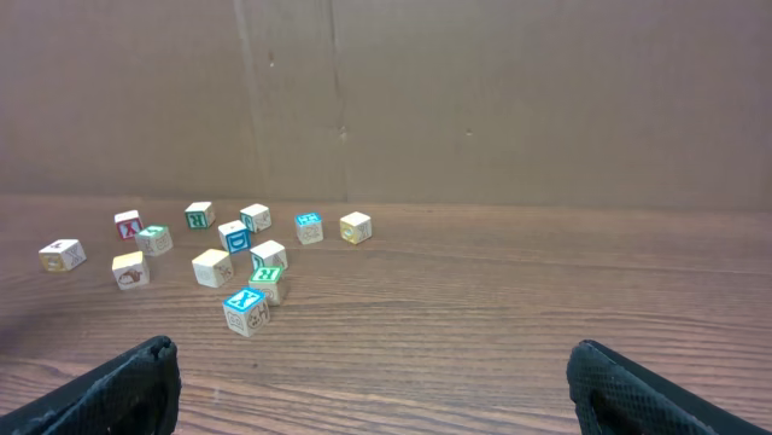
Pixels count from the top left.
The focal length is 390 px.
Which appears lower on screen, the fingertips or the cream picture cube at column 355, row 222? The fingertips
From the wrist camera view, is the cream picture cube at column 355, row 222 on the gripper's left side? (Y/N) Y
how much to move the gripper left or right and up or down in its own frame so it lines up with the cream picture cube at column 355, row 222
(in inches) Left by 1.5 inches and down by 5.9 inches
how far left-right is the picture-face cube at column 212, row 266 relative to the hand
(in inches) Left by 7.5 inches
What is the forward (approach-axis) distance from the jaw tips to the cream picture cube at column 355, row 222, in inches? 15.4 inches
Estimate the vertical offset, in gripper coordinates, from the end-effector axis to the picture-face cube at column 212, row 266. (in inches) Down by 6.3 inches
